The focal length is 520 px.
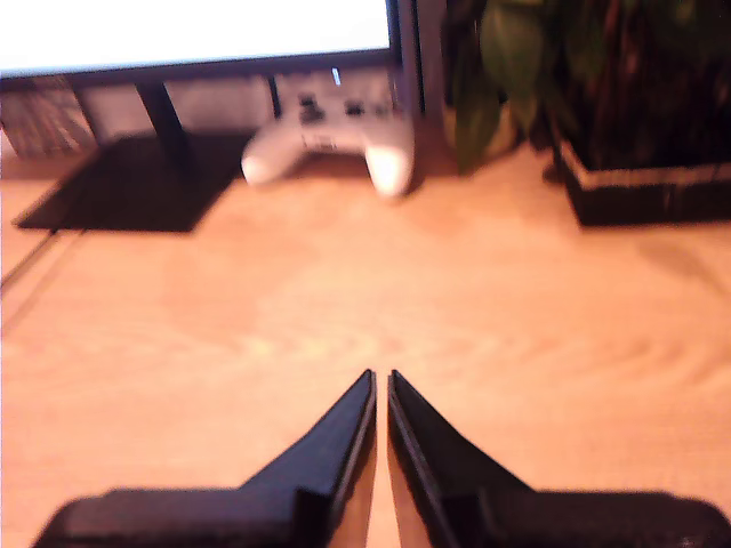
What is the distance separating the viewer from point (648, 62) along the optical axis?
35.7 cm

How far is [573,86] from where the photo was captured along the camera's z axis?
0.375 m

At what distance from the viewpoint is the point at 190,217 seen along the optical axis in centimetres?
44.0

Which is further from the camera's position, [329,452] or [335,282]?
[335,282]

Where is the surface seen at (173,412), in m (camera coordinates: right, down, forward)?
(-0.111, 0.077, 0.290)

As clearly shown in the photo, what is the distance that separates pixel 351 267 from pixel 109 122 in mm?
397

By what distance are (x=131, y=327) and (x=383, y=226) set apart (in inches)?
7.51

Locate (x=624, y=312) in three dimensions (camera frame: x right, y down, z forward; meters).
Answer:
(0.144, 0.022, 0.298)

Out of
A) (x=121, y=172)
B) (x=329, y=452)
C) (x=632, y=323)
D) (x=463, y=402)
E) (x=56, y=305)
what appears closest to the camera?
(x=329, y=452)

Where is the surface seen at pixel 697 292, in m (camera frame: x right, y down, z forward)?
(0.187, 0.011, 0.301)

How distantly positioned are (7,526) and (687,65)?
1.597ft

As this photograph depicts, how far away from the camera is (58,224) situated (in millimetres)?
465

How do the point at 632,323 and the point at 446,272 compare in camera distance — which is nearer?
the point at 632,323

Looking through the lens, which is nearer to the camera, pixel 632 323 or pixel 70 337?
pixel 632 323

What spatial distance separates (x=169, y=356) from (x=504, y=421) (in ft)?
0.667

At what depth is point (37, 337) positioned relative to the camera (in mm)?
356

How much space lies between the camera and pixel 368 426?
10.3cm

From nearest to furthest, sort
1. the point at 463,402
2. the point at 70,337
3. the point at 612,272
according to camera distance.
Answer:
1. the point at 463,402
2. the point at 612,272
3. the point at 70,337

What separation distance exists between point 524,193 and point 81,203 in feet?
1.305

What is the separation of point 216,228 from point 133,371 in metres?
0.149

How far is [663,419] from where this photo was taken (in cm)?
24.4

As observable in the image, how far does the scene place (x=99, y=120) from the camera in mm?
589

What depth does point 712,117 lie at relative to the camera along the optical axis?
0.385 metres
